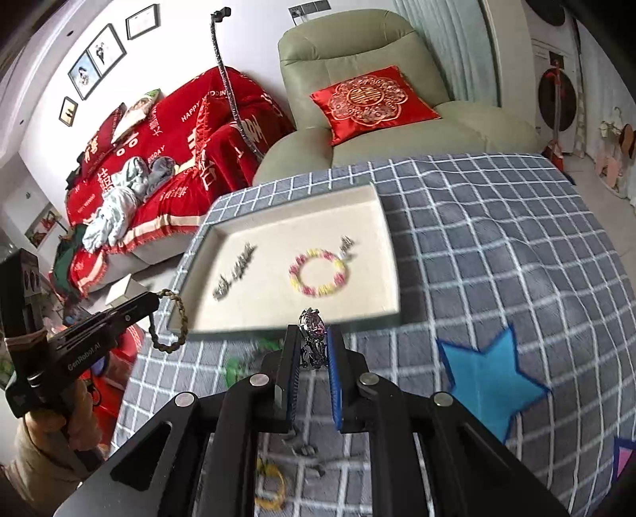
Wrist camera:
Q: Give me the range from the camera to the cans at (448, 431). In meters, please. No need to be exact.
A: no cans in this image
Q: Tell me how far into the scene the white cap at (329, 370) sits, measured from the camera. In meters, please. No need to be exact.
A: not in view
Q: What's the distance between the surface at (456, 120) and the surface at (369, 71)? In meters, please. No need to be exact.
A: about 0.51 m
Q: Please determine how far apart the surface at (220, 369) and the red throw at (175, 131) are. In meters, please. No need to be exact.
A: about 1.64 m
